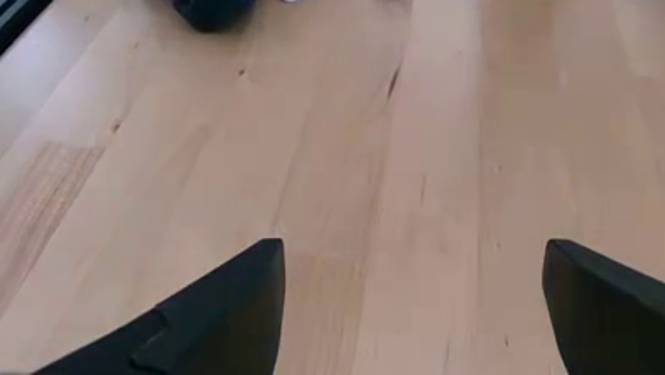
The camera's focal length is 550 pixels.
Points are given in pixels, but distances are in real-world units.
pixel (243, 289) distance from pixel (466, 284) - 17.4 centimetres
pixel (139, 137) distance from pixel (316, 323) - 14.4 centimetres
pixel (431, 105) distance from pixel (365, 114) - 3.9 centimetres
